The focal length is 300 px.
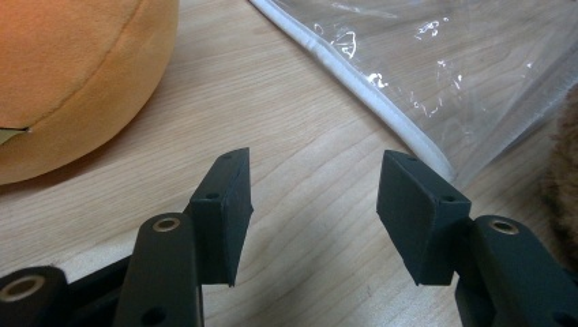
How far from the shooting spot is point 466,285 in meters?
0.069

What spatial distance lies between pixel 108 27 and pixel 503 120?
0.467ft

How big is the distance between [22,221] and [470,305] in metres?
0.161

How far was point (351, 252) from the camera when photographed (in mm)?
124

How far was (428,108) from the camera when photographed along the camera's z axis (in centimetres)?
17.0

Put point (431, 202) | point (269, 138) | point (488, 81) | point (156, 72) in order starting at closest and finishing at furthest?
1. point (431, 202)
2. point (156, 72)
3. point (269, 138)
4. point (488, 81)

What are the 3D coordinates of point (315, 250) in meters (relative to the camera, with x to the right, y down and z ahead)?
(0.011, 0.036, 0.124)

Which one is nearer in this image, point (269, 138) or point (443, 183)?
point (443, 183)

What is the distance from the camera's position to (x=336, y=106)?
0.542 feet

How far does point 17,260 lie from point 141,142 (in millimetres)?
66

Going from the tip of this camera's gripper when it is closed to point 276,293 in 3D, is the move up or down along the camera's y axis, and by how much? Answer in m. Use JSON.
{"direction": "down", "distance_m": 0.043}

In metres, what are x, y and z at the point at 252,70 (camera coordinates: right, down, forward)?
(-0.022, -0.056, 0.176)

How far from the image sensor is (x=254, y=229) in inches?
4.97

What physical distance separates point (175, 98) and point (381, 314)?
0.143m

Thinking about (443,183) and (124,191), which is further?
(124,191)

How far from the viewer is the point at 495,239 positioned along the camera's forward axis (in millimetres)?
62

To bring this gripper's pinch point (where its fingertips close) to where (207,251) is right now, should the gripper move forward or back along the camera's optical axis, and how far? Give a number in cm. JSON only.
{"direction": "back", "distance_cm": 4.1}

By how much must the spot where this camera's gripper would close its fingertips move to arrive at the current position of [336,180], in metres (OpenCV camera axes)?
(0.013, 0.000, 0.028)

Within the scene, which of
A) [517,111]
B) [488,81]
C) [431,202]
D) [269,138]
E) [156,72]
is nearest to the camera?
[431,202]

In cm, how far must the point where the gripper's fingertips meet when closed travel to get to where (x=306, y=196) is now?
2.4

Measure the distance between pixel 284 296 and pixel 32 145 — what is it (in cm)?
10.2

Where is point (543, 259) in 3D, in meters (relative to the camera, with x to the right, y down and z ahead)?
(0.049, 0.019, 0.057)

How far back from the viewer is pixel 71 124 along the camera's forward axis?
99 millimetres

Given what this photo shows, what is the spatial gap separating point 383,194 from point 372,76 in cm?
10.5

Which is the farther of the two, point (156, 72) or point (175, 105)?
point (175, 105)

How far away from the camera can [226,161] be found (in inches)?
3.59

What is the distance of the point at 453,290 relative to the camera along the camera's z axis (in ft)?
0.390
